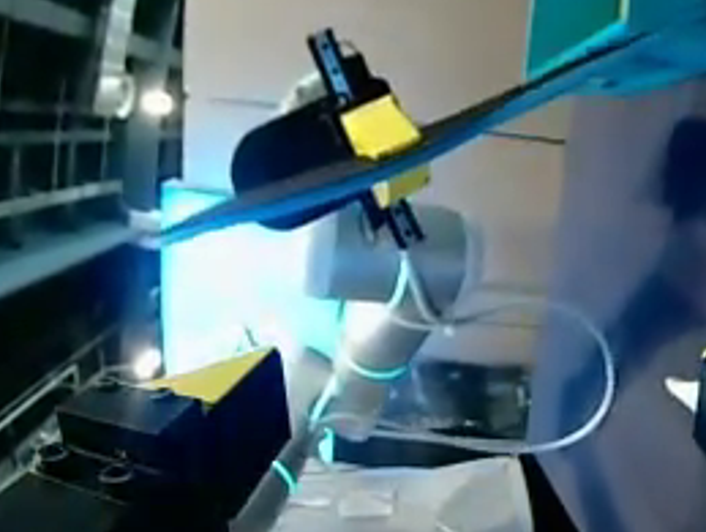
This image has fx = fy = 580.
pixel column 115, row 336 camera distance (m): 7.53
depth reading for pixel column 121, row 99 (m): 6.40
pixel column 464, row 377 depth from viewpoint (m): 2.39
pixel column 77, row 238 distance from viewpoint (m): 6.42
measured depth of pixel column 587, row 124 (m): 0.86
